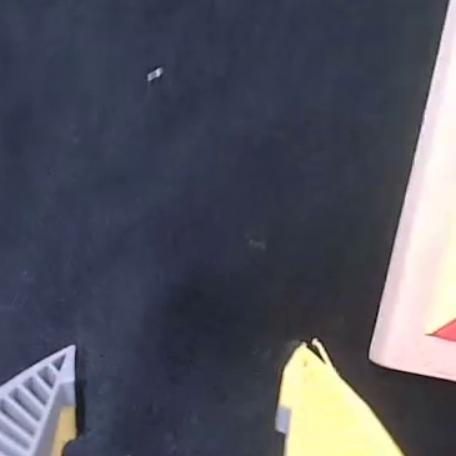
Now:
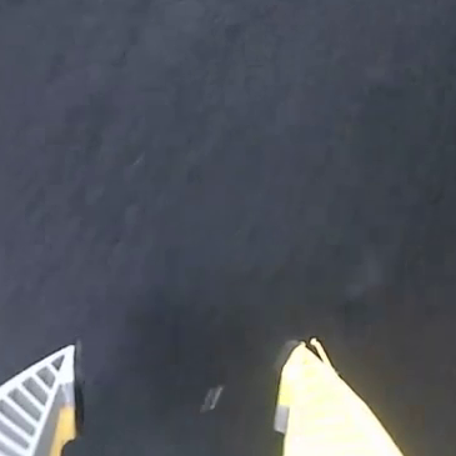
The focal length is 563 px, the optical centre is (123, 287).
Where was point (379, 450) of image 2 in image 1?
on the gripper
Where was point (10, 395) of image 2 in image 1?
on the gripper
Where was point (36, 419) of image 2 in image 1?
on the gripper
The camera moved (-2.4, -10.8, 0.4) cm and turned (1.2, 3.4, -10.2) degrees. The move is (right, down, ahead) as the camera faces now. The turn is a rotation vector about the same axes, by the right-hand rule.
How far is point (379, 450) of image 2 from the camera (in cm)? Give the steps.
Match in image 1: it moves with the camera, so can't triangulate
Depth by eye ~ 9.5 cm
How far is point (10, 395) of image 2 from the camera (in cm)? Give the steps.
Match in image 1: it moves with the camera, so can't triangulate
Depth by eye ~ 10.9 cm
